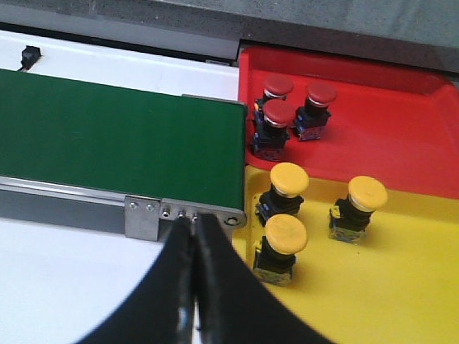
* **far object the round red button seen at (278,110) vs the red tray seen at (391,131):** the red tray
